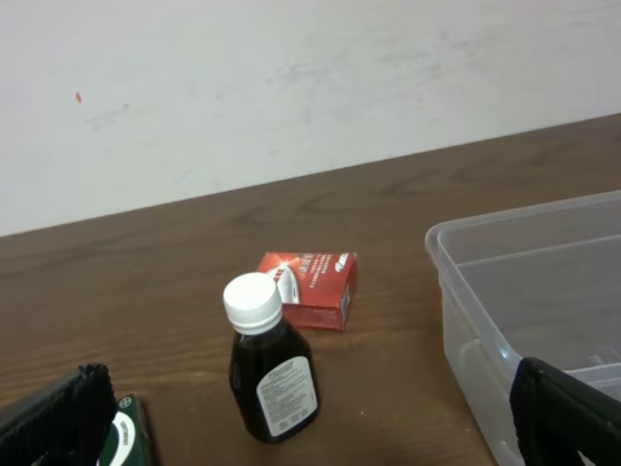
Between the spot at [379, 105] and the spot at [572, 399], the one that comes first in depth is the spot at [572, 399].
Taking depth into account, the spot at [334, 65] and the spot at [324, 124] are 7.8 centimeters apart.
Relative to the camera, the spot at [258, 308] sits at a depth of 21.6 centimeters.
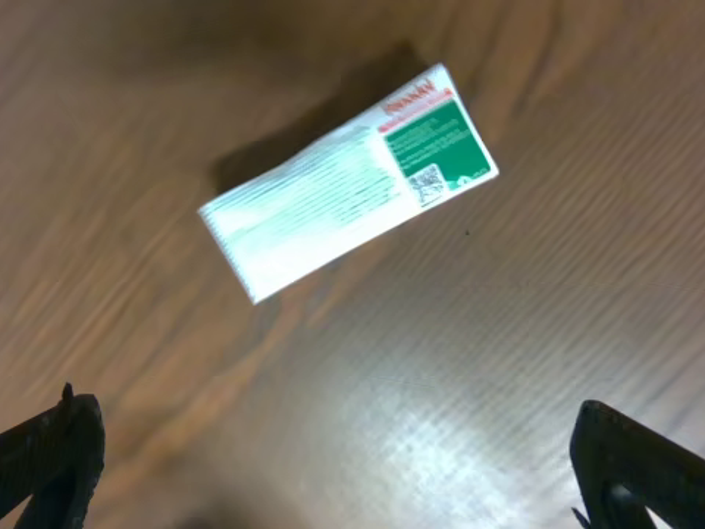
Taking depth into account, the spot at [563, 363] and the spot at [570, 307] are 2.9 centimeters apart.
Relative to the camera, the spot at [84, 443] sits at a depth of 8.8 centimeters.
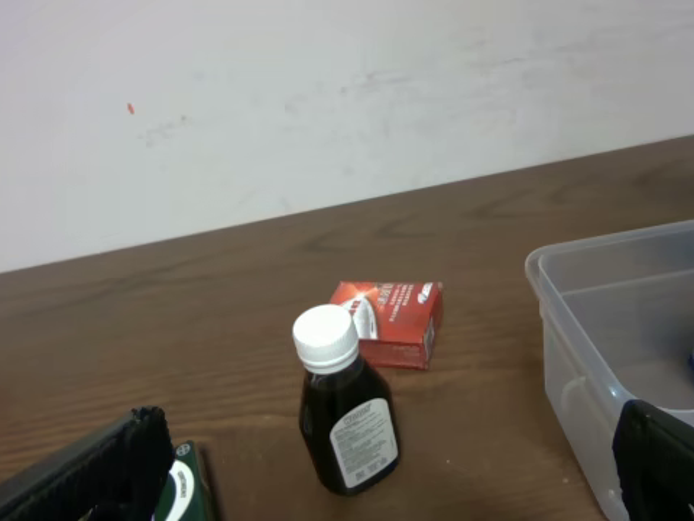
Taking depth into account, the spot at [10, 242] and the spot at [198, 384] are 40.7 centimeters apart.
Relative to the camera, the spot at [327, 109] sits at a depth of 55.1 centimeters.
